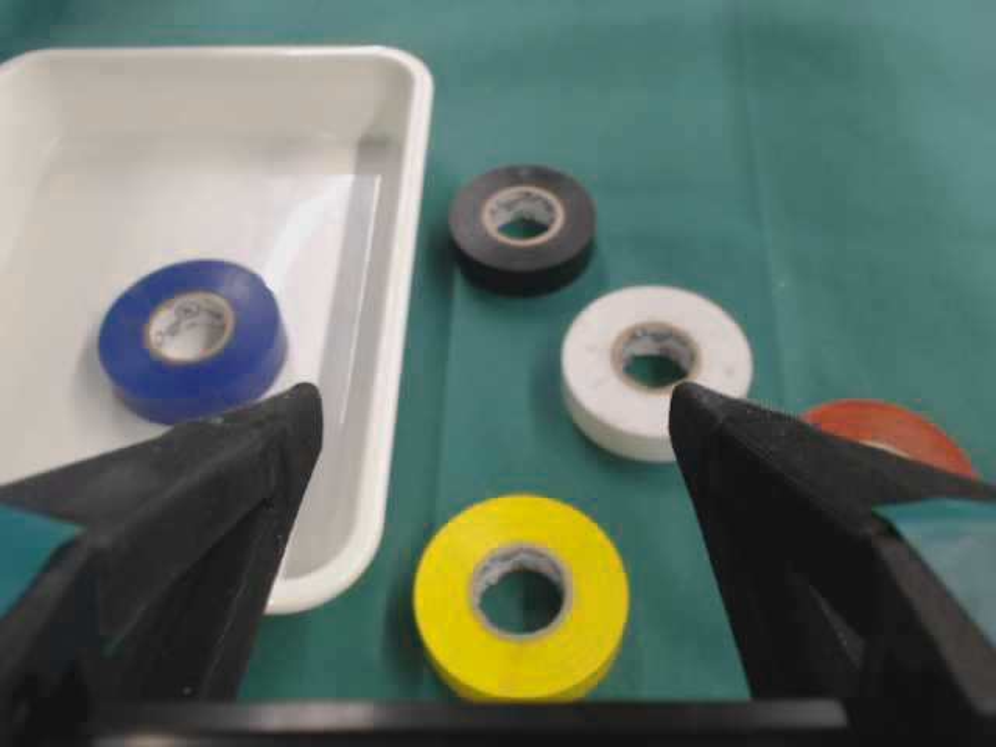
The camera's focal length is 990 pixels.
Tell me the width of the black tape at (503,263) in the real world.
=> About 0.064 m
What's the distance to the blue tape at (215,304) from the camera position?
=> About 0.419 m
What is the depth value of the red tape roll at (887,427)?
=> About 0.374 m
